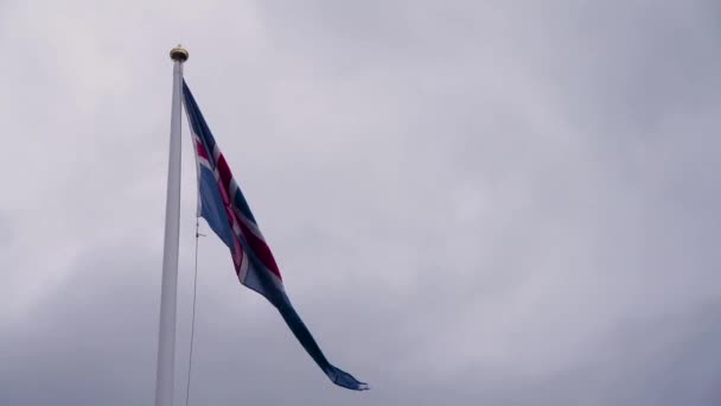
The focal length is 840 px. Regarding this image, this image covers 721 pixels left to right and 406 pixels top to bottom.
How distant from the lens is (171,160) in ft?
49.2

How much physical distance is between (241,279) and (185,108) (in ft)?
11.4

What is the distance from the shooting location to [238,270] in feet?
51.3

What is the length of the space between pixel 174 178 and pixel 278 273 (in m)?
2.69

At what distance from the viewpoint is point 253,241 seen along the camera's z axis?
15.9 meters

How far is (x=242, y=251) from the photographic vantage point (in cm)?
1583

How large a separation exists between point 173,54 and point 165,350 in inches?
224

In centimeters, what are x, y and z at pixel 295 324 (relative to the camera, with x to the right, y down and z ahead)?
(-119, 224, 1548)

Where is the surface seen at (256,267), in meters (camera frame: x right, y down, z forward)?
(-1.97, 1.23, 15.91)

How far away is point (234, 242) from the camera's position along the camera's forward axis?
15719mm

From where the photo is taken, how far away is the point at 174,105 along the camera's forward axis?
604 inches

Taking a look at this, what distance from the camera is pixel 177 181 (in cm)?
1471

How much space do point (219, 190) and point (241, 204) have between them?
20.0 inches

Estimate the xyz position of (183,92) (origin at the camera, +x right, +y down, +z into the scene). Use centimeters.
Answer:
(-337, -211, 1595)

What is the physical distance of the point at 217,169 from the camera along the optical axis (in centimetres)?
1602

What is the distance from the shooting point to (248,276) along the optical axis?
51.6ft

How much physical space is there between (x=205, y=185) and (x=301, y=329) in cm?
321
